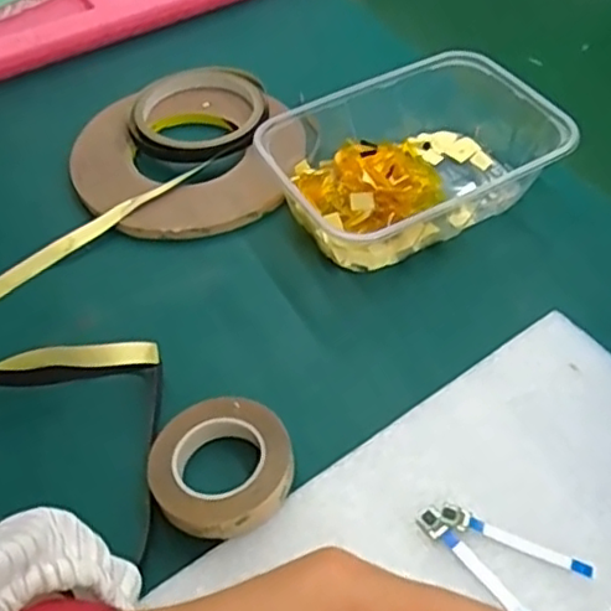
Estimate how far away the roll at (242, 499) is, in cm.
32.1
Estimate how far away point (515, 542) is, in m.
0.29
